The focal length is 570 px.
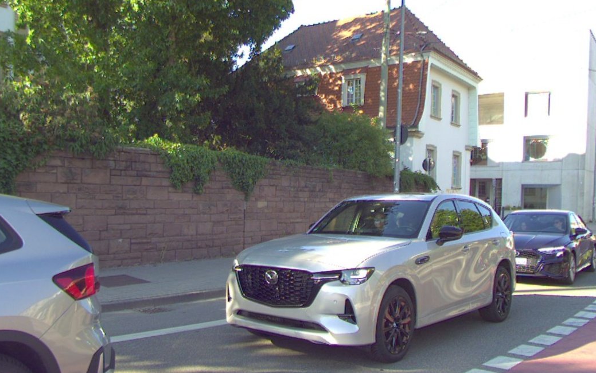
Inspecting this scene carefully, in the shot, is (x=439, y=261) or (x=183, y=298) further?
(x=183, y=298)

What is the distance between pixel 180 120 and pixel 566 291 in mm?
12128

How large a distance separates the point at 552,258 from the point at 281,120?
30.3 ft

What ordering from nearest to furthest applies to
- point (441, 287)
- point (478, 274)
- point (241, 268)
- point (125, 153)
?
1. point (241, 268)
2. point (441, 287)
3. point (478, 274)
4. point (125, 153)

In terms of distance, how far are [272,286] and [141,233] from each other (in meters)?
6.79

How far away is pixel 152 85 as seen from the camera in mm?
14630

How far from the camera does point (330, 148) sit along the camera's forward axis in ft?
67.7

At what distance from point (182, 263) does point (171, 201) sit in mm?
1385

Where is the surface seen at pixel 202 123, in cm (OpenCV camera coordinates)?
(-275, -172, 1608)

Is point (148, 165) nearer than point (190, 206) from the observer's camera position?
Yes

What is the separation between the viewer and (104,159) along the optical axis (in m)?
11.0

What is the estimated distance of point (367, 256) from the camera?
5.47m

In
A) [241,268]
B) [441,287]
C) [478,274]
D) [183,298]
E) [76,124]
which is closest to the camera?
[241,268]

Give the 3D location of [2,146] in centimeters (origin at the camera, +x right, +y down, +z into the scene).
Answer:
(-505, -66, 927)

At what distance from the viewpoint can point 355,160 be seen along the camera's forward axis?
2000cm

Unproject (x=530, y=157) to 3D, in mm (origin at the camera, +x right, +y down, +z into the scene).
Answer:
(17569, -2098, 45746)

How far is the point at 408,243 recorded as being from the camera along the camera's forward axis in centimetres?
603

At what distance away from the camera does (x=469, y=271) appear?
6996mm

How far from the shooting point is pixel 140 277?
9.92 meters

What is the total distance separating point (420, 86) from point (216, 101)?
11.9 meters

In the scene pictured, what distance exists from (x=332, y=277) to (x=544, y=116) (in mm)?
44122

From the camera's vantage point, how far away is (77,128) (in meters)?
10.3

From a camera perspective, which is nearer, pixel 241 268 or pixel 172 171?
pixel 241 268
